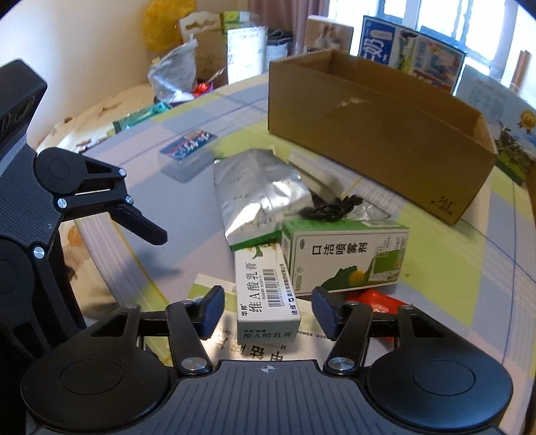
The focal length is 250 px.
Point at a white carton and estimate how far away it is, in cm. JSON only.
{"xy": [268, 313], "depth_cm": 13.0}
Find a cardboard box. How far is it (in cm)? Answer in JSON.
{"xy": [393, 127], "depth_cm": 26.6}
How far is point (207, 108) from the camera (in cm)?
46.9
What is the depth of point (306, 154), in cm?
37.0
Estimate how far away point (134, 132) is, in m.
0.408
